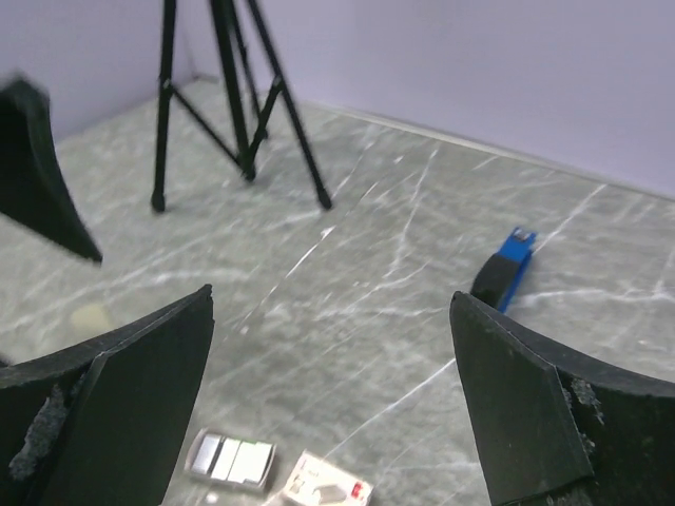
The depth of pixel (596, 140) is 57.7 centimetres.
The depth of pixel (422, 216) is 51.8 centimetres.
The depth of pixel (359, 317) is 40.1 centimetres.
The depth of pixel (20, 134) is 22.2 centimetres.
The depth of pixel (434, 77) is 64.9 centimetres.
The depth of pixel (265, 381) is 35.1 centimetres.
